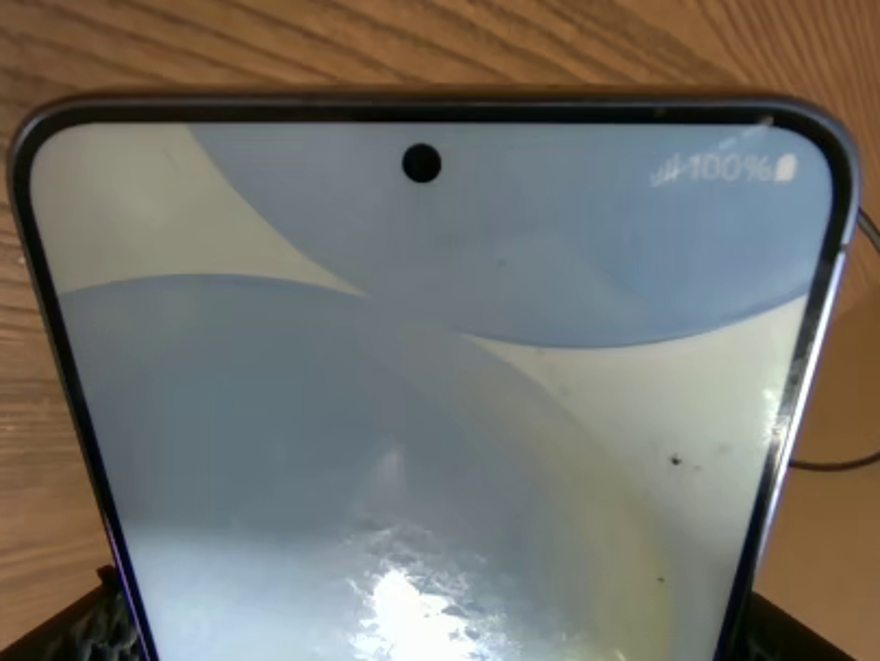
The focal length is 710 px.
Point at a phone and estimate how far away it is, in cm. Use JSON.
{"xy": [437, 314], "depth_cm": 6.9}
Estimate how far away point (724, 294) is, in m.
0.07
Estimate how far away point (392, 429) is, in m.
0.07
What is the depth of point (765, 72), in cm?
29.6
